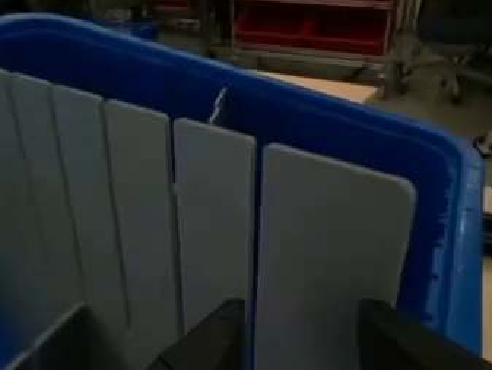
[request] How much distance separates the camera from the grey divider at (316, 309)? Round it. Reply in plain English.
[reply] It's about 12 cm away.
